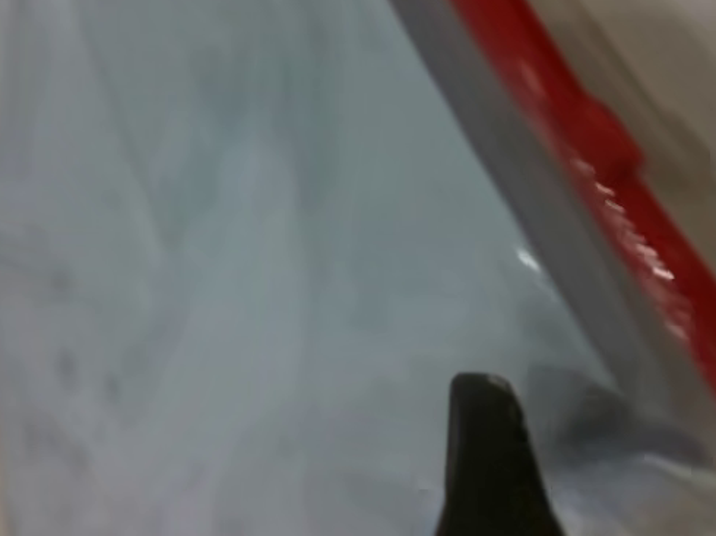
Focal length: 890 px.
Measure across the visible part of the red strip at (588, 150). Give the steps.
True span ≈ 1.0 cm
Edges: (566, 165), (623, 127)
Span in the image = √((623 - 566)² + (165 - 127)²) = 69 px
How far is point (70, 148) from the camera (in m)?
0.28
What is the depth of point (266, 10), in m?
0.22
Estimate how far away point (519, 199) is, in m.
0.17
